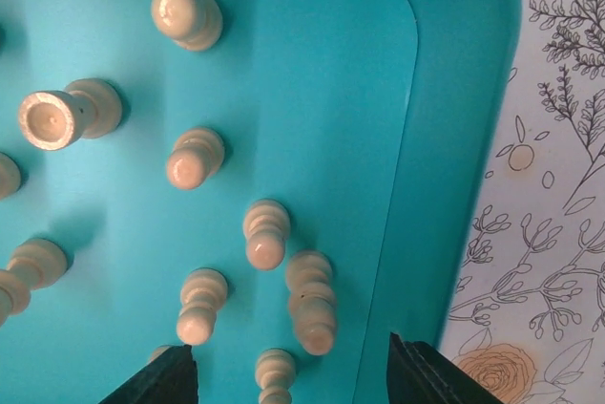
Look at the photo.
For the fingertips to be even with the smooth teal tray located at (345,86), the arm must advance 5.9 cm.
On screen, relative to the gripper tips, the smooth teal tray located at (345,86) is higher.
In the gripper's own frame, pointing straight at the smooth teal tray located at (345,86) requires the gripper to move up.
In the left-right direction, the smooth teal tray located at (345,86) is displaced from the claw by 1.3 cm to the right.
